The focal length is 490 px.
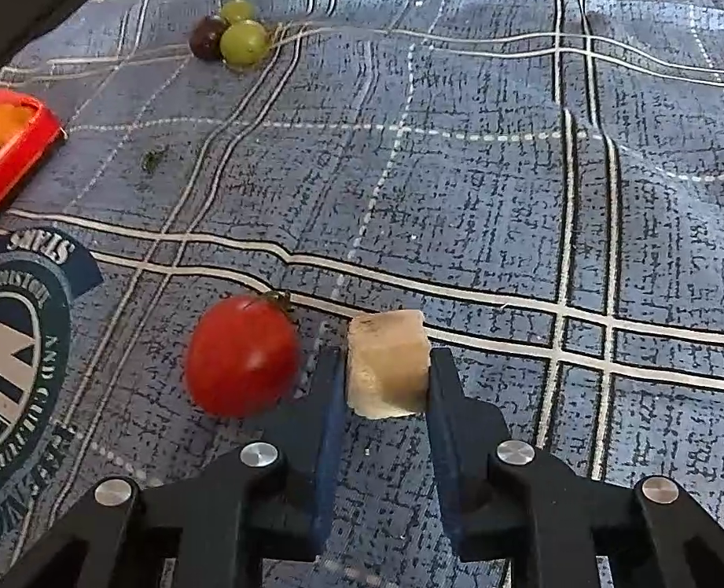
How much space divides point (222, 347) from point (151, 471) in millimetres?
51

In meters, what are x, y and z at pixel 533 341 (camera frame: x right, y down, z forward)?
(0.049, 0.014, 0.132)

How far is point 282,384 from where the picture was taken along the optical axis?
0.126 meters

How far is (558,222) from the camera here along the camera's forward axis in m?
0.151

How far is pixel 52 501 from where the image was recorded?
5.15 inches

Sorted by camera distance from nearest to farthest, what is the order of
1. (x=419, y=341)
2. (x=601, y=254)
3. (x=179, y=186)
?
(x=419, y=341) < (x=601, y=254) < (x=179, y=186)

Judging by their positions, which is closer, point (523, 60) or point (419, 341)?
point (419, 341)

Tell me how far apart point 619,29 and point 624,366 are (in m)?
0.191

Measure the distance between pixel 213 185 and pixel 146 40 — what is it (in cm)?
20.4

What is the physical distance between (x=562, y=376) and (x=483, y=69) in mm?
146

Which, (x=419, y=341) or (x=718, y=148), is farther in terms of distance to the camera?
(x=718, y=148)

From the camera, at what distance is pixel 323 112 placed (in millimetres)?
208

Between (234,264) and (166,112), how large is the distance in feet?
0.419

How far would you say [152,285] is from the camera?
6.78 inches

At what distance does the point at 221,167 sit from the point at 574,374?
0.162 meters

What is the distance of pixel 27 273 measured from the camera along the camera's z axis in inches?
7.56

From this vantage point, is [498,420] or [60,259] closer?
[498,420]

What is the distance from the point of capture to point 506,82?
0.189 m

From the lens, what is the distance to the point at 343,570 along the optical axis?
11.0cm

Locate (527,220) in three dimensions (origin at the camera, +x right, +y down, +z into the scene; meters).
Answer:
(0.056, -0.024, 0.155)

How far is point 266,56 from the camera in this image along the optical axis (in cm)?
24.8

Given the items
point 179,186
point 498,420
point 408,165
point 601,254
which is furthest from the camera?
point 179,186

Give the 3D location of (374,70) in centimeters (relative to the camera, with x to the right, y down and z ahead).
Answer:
(0.6, -10.7, 21.5)
